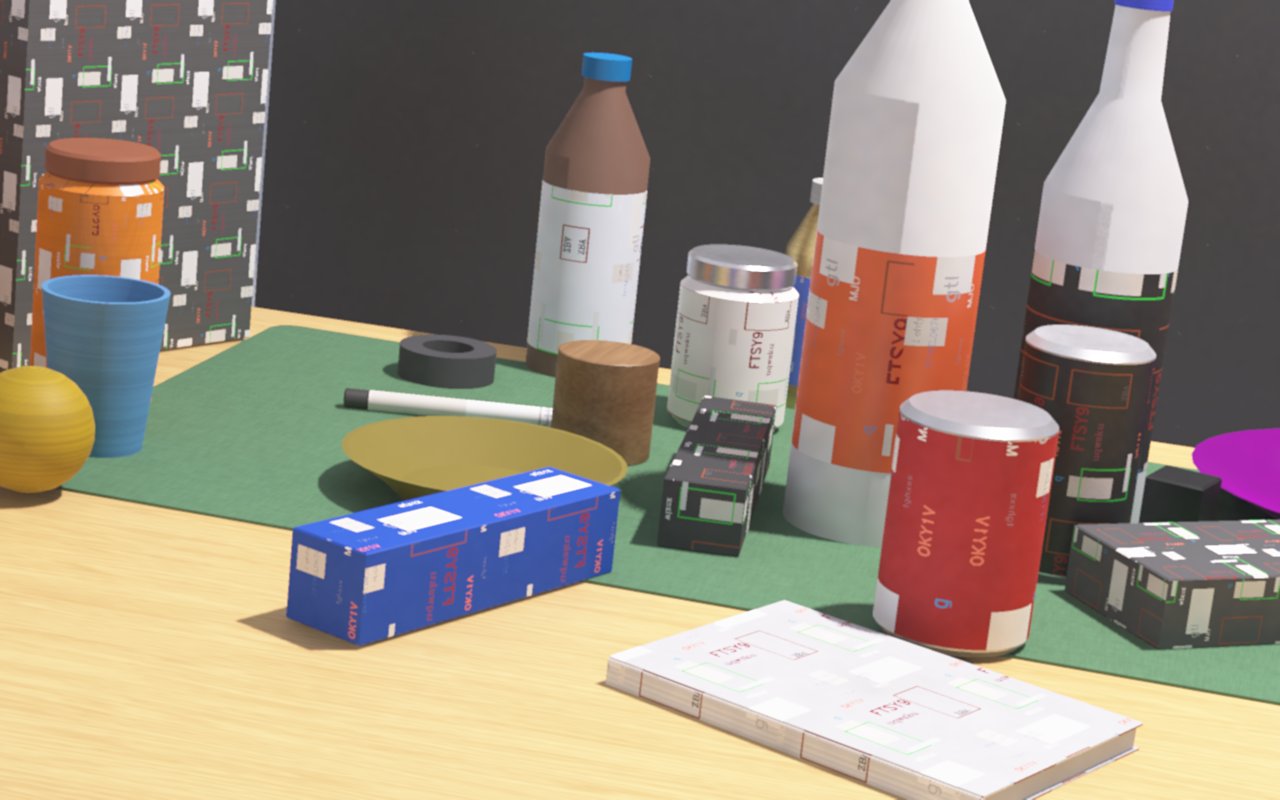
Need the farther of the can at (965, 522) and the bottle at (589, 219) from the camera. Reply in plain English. That would be the bottle.
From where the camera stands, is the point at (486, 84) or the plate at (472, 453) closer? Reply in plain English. The plate at (472, 453) is in front.
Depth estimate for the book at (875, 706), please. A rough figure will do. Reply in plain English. Approximately 114 cm.
